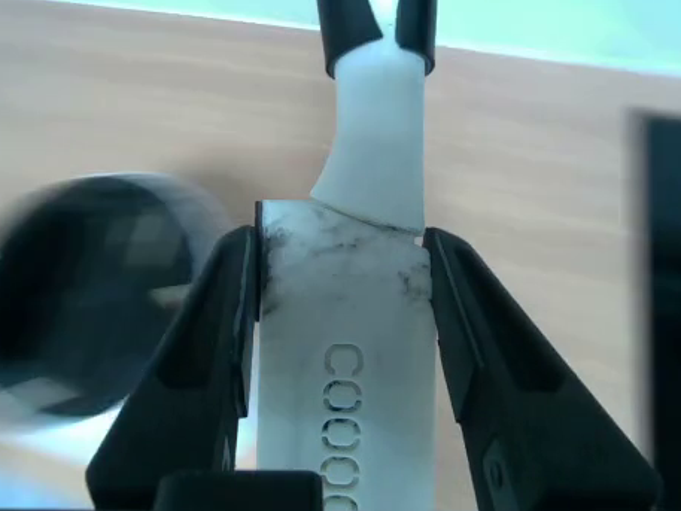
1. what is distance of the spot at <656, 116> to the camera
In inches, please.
approx. 23.2 in
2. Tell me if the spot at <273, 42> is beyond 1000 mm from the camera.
no
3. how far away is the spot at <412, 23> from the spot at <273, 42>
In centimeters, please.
approx. 63.9 cm
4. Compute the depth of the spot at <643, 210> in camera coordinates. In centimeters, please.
approx. 54.2 cm
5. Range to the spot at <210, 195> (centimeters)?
approx. 56.3 cm
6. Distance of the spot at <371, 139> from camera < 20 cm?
yes
